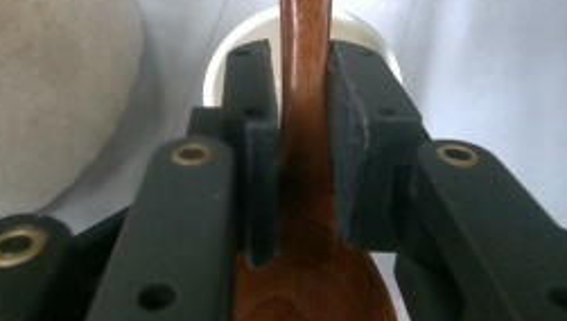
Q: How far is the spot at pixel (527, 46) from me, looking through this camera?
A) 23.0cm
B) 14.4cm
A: A) 23.0cm
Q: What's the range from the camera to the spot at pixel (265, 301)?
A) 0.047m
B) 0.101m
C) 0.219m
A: B) 0.101m
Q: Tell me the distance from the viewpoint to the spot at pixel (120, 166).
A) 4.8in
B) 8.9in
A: B) 8.9in
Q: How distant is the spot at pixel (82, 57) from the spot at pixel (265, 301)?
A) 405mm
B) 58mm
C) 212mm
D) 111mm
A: D) 111mm
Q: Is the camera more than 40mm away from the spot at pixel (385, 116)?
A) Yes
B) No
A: A) Yes
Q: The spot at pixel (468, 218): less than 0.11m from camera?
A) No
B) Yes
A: B) Yes
